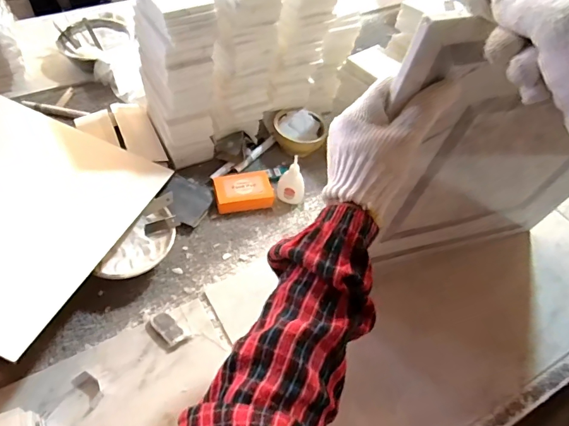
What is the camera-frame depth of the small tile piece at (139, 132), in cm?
76.6
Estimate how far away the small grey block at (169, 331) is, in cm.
54.7
